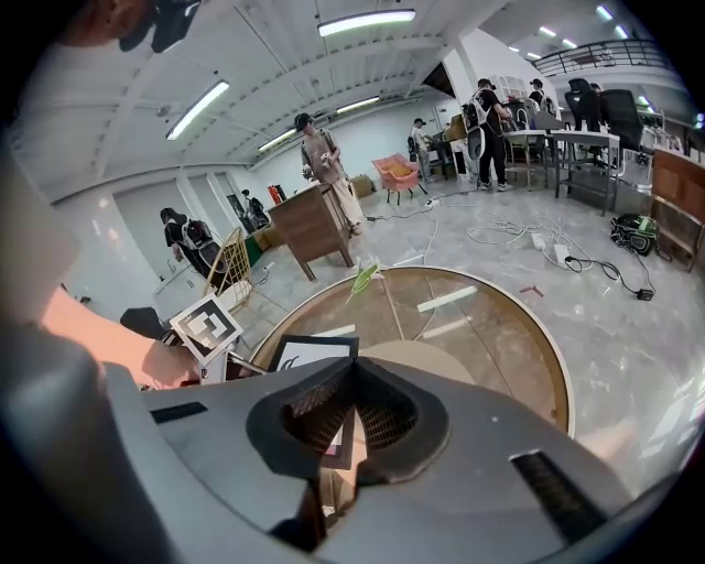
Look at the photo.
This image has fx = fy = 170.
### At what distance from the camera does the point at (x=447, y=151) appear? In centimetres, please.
Around 285.1 cm

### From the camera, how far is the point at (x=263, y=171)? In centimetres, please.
Around 465.2 cm

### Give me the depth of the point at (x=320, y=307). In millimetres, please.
Around 489 mm

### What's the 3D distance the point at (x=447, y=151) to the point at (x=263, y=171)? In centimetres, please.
Around 546.2 cm

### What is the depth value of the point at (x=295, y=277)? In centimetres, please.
Around 179.5 cm

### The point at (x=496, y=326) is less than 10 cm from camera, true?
No

